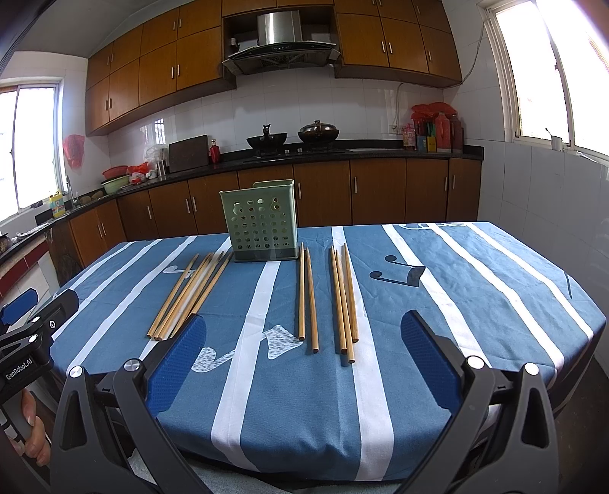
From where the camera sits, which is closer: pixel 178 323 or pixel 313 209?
pixel 178 323

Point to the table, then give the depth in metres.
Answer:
(475, 304), 0.267 metres

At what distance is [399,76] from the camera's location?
1.536 m

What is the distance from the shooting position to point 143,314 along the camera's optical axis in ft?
0.999

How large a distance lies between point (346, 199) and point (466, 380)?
1.592 meters

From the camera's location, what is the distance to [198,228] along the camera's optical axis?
5.379 ft

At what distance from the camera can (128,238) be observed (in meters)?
1.651

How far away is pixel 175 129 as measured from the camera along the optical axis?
6.008ft

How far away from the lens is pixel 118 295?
1.156 ft

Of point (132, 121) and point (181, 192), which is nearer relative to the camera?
point (181, 192)

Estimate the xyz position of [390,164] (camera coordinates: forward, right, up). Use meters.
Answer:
(1.483, 0.598, 0.573)

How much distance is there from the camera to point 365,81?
1703 mm

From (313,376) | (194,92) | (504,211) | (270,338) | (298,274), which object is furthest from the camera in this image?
(194,92)

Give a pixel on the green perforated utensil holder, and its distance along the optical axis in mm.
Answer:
(263, 222), 423 mm

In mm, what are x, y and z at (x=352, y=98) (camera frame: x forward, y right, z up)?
(1773, 429, 1330)

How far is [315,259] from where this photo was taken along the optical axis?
44.3 cm

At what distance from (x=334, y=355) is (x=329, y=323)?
52 mm

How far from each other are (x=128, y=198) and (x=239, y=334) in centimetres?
191.5

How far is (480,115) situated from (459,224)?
1617 mm
